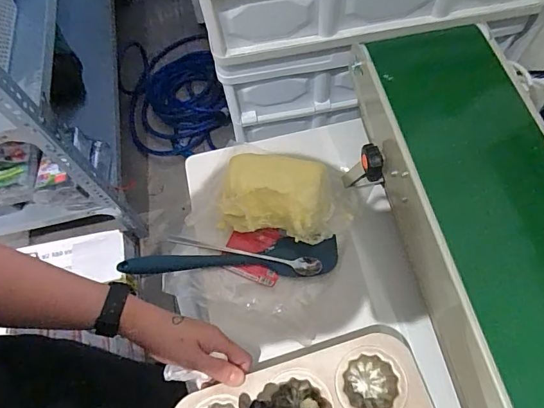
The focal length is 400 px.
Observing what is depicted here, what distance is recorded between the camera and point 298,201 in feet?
1.556

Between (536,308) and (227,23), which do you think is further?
(536,308)

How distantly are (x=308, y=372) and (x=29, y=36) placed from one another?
1100 millimetres

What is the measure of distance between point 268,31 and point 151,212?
98.7 cm

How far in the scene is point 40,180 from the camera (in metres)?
1.041

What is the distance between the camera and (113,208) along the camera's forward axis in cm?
116.4

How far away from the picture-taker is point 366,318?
0.475 meters

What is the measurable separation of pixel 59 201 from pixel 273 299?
0.846 metres

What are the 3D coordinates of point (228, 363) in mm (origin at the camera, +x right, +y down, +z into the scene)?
(-43, 163, 414)

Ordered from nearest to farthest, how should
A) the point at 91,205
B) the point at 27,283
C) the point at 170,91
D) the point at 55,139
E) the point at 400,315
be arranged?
1. the point at 27,283
2. the point at 400,315
3. the point at 55,139
4. the point at 91,205
5. the point at 170,91

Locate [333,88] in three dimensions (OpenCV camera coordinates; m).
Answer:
(0.109, -0.205, 0.711)

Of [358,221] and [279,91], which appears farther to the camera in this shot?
[279,91]

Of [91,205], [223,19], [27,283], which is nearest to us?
[27,283]

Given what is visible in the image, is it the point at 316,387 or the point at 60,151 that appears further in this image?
the point at 60,151

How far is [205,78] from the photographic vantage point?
62.25 inches

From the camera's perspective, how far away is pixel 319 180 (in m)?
0.484

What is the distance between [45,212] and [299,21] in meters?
0.946

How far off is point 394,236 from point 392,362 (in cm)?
16.6

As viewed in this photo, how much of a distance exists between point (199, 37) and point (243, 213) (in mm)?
1460

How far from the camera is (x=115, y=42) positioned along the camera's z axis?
1618 mm

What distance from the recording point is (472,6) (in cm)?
56.6

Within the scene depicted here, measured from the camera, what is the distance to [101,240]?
1242 millimetres

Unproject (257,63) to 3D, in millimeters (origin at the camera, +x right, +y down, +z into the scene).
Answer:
(-22, -213, 614)
